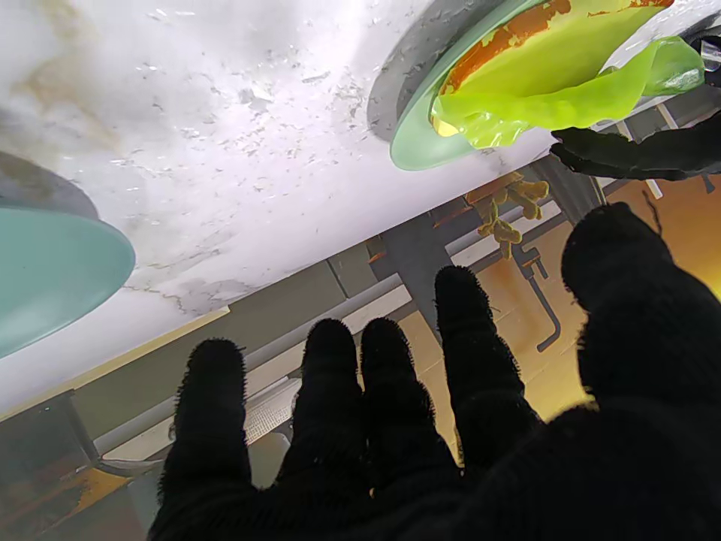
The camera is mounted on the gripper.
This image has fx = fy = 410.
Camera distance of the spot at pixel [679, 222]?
Looks like 0.789 m.

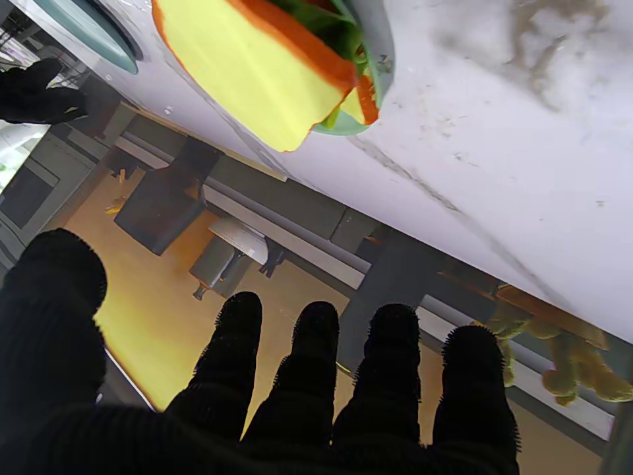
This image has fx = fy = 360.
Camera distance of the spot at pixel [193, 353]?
Looks like 0.611 m.

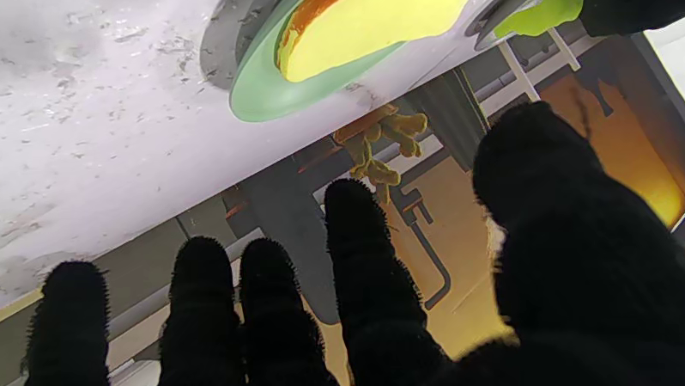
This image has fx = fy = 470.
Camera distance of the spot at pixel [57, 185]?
Looks like 0.240 m.

